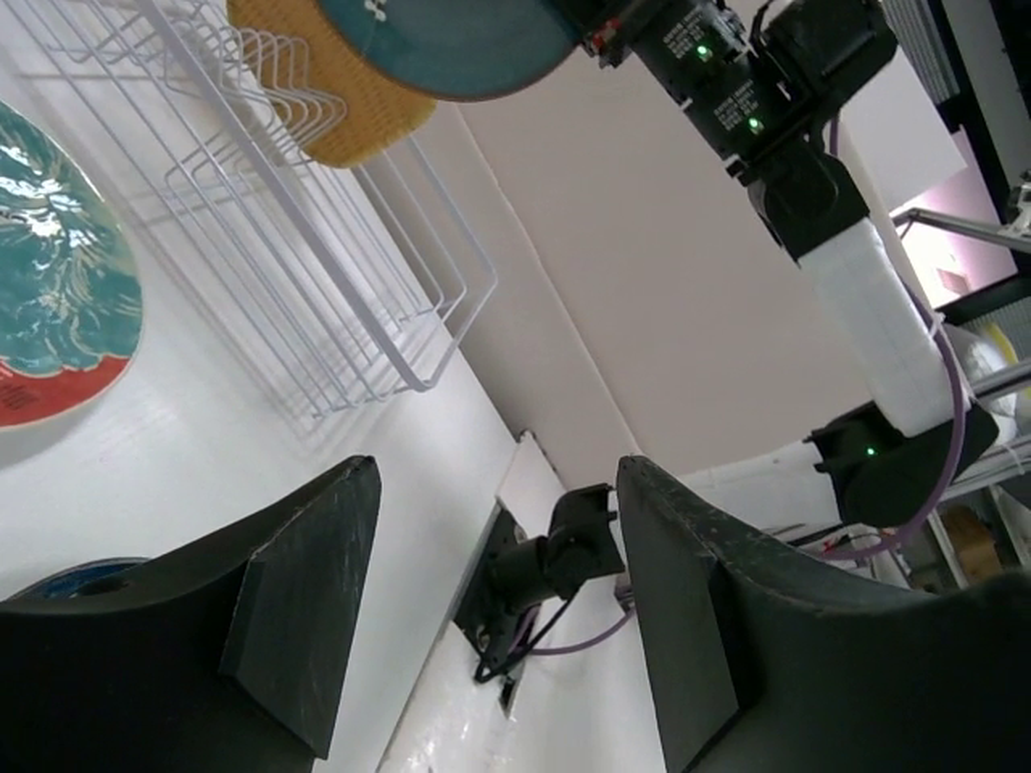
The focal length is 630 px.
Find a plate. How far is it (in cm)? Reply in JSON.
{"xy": [448, 49], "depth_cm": 41.3}
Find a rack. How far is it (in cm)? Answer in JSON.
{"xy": [187, 105], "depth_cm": 55.2}
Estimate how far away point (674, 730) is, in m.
0.10
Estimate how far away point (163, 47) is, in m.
0.56
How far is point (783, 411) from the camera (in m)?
0.84
